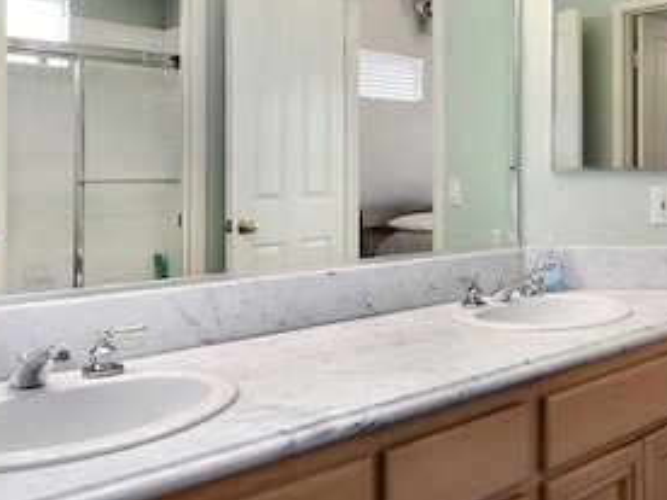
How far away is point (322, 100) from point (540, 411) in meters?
0.93

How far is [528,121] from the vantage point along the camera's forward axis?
83.9 inches

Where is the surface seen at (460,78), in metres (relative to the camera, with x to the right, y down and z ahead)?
(0.37, -0.51, 2.08)

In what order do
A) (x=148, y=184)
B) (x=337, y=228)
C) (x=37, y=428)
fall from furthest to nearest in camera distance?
(x=337, y=228)
(x=148, y=184)
(x=37, y=428)

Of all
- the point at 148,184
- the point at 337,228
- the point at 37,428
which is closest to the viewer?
the point at 37,428

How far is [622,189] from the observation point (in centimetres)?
207

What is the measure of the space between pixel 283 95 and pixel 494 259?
2.50ft

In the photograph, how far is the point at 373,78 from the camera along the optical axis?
6.42 ft

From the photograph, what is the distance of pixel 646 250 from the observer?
2.05 metres

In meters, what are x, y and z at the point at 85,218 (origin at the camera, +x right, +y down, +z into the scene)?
(-0.45, -0.07, 1.54)

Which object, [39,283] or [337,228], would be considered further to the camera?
[337,228]

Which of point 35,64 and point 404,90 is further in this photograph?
point 404,90

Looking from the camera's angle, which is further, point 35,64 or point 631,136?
point 631,136

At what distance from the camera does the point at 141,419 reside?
4.45 ft

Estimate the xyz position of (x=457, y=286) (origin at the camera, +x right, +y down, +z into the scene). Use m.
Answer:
(0.35, 0.10, 2.01)

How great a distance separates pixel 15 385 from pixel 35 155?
1.35 ft

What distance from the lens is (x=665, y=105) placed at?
200 centimetres

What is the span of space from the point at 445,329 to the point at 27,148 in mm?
900

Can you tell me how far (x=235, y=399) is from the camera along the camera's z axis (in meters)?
1.22

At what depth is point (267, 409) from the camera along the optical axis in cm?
117

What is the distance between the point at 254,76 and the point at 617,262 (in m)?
1.17

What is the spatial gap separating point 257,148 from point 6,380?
0.66m

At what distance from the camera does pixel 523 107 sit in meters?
2.14
